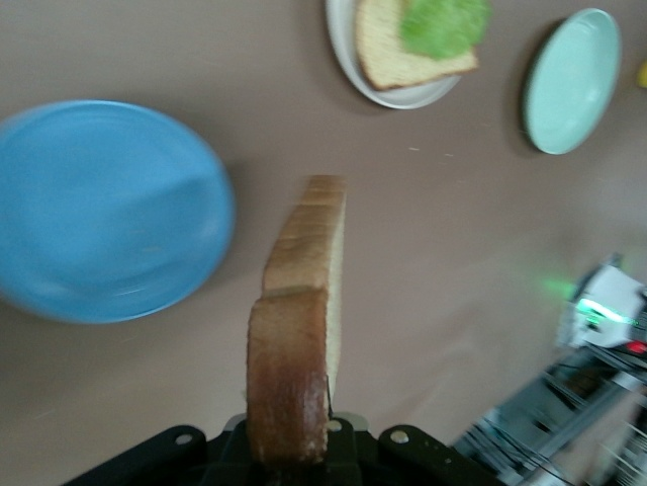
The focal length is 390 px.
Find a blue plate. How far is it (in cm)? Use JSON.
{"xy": [117, 197], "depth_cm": 35.1}
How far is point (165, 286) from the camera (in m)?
0.400
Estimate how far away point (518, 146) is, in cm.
61.1
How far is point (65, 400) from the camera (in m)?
0.404
